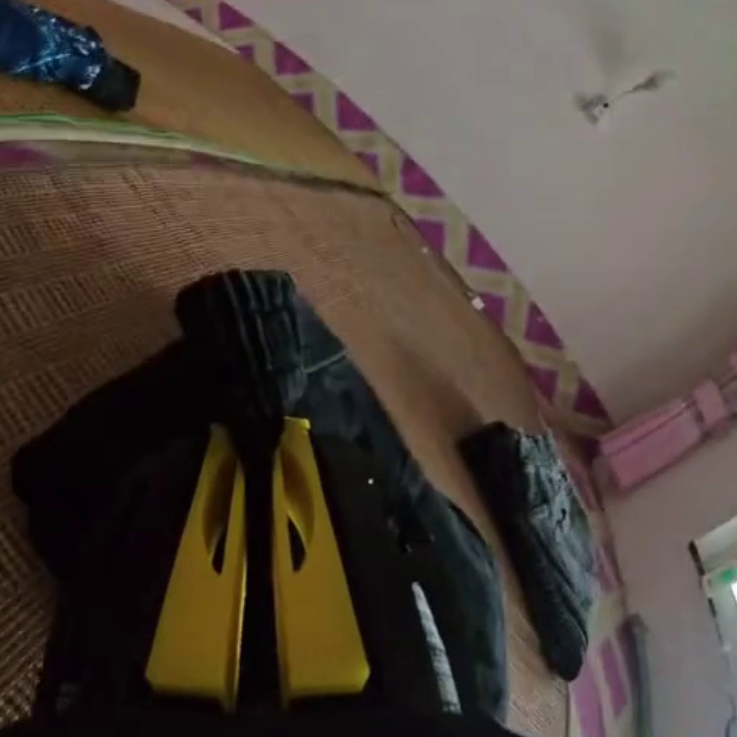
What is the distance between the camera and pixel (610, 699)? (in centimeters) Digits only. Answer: 73.8
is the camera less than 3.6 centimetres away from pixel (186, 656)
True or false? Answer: False.
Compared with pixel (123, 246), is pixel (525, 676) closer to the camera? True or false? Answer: False.
